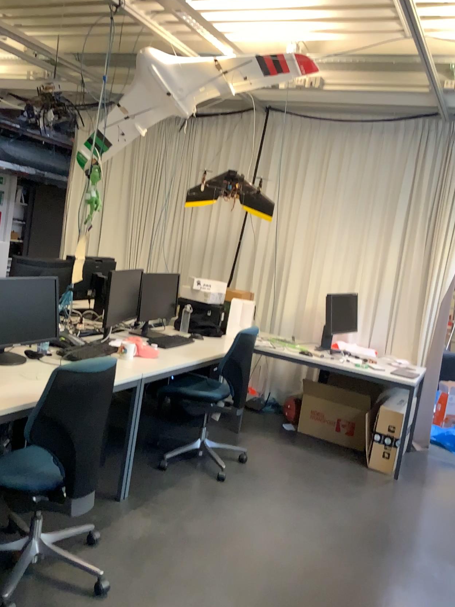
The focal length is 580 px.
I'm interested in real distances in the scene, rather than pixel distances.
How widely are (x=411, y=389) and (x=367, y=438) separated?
0.50 meters

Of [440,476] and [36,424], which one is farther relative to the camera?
[440,476]

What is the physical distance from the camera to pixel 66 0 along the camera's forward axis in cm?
324

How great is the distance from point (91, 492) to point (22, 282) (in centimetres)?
123

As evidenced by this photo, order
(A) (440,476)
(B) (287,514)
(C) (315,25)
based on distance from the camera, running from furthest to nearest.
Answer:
(A) (440,476) > (C) (315,25) > (B) (287,514)

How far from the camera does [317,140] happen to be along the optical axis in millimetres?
4855

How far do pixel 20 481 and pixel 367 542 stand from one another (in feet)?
6.31

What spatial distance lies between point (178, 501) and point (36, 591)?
112 cm

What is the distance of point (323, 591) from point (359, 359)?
2.17 m

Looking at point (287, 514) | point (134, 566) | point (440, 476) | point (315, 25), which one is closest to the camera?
point (134, 566)

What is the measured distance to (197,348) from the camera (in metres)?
4.07

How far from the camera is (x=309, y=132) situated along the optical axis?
484cm

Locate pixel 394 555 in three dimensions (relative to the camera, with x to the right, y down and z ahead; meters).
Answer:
(0.89, 1.35, 3.12)

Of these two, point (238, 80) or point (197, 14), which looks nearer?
point (197, 14)

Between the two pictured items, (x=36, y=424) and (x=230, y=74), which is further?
(x=230, y=74)

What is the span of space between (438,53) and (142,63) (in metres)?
2.12

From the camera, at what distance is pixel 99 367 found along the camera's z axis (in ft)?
8.16

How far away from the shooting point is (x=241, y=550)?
9.69 ft

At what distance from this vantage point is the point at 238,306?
16.4 feet

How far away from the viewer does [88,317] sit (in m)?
4.29

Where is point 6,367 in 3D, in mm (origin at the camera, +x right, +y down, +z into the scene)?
(-1107, 319, 2933)

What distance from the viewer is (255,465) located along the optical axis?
13.5 feet

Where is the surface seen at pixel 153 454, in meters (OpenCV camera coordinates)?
(-0.50, 1.02, 3.96)
